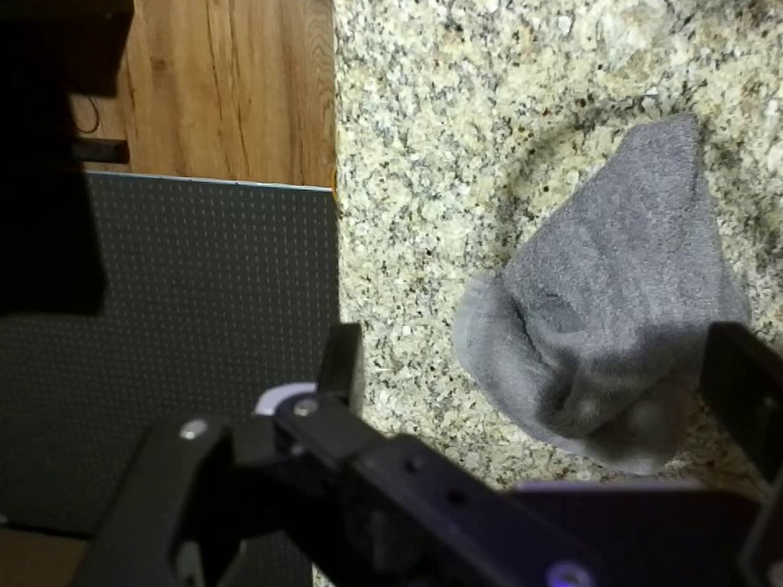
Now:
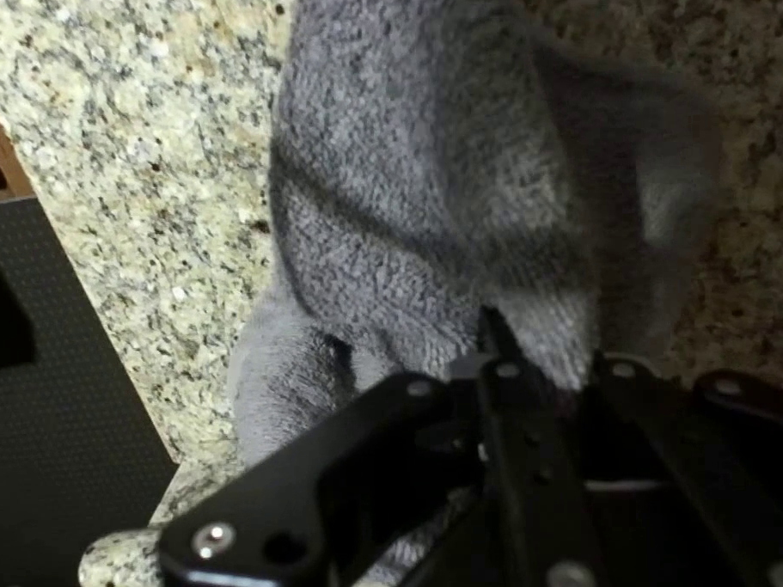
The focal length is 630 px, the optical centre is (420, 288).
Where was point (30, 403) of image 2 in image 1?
[80, 350]
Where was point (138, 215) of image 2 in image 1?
[404, 275]
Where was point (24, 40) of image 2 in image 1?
[384, 162]
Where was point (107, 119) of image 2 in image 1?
[413, 216]
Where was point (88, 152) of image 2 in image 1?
[391, 232]
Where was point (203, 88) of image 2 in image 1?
[481, 215]
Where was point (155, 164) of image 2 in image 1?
[430, 249]
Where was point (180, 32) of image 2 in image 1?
[482, 182]
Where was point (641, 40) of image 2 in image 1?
[752, 256]
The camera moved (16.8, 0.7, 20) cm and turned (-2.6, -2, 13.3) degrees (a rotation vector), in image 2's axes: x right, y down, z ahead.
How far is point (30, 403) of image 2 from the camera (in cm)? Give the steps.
Same point in image 1: (80, 350)
Lens distortion: small
With the camera's turn undone = (80, 350) rotated by (2.6, 2, -13.3) degrees = (129, 393)
Parallax in x = 129 − 30 = 99 px
Pixels from centre = 129 − 420 = -291 px
Depth = (focal length × move right − pixels from centre × move ahead) ÷ parallax = (630 × 16.8 − (-291) × 20) ÷ 99 = (10584 − (-5820)) ÷ 99 = 16404 ÷ 99 = 165.7 cm
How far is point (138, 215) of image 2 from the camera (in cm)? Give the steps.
Same point in image 1: (404, 275)
Lens distortion: small
With the camera's turn undone = (404, 275) rotated by (2.6, 2, -13.3) degrees = (420, 248)
Parallax in x = 420 − 138 = 282 px
Pixels from centre = 420 − 420 = 0 px
Depth = (focal length × move right − pixels from centre × move ahead) ÷ parallax = (630 × 16.8 − 0 × 20) ÷ 282 = (10584 − 0) ÷ 282 = 10584 ÷ 282 = 37.5 cm
